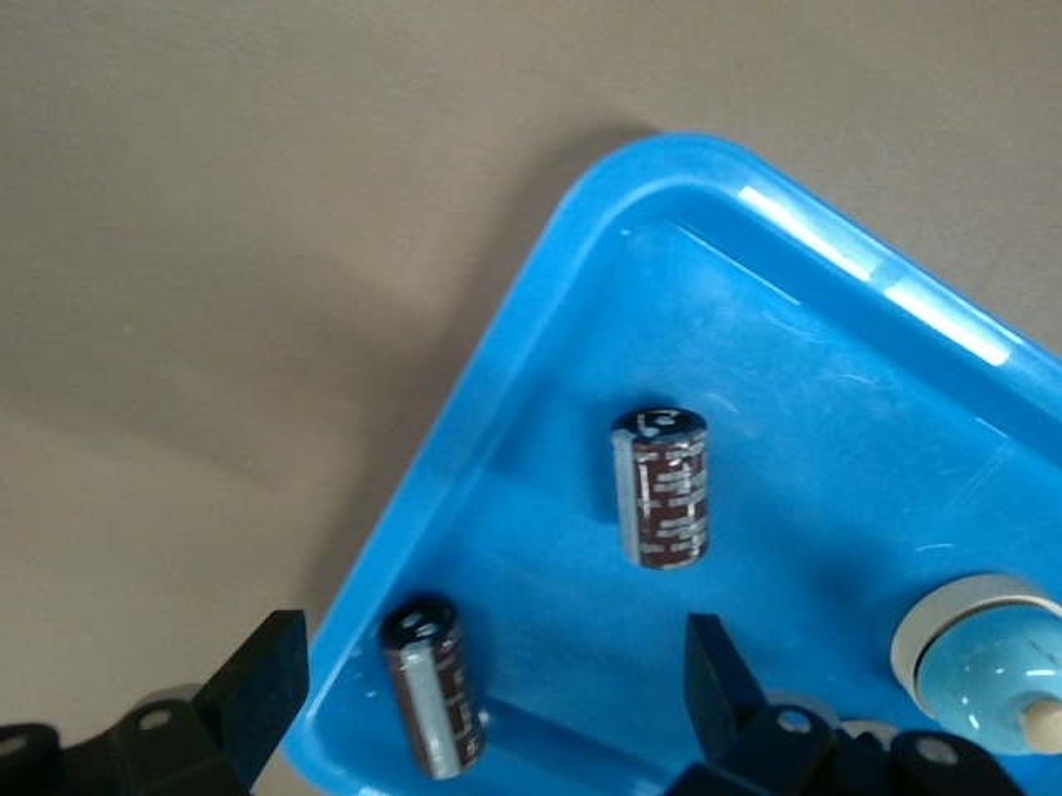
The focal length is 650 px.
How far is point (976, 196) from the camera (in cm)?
19.7
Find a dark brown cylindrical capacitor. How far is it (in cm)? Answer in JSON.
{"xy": [657, 443], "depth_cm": 19.1}
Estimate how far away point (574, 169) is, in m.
0.193
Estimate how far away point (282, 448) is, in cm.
22.4
